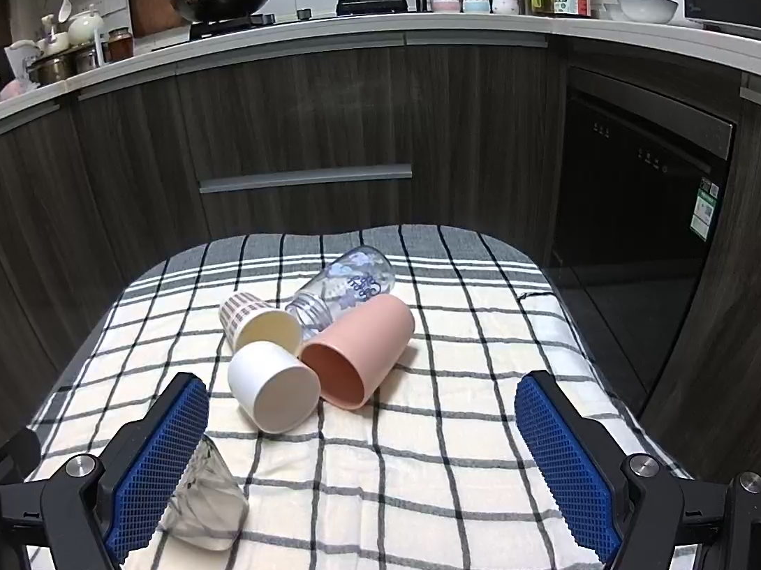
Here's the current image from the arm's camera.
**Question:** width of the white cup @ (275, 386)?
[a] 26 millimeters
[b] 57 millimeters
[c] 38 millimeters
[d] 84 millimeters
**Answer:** d

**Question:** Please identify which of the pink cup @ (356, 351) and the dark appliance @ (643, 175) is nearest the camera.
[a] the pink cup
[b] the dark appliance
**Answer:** a

